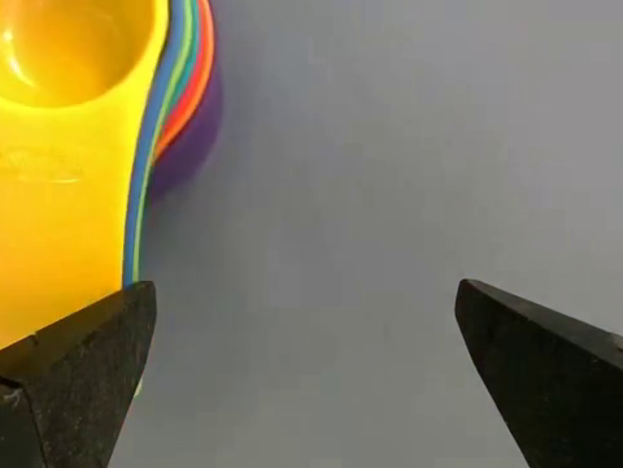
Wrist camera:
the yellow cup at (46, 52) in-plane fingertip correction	64 millimetres left, then 61 millimetres up
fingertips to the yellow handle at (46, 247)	64 millimetres
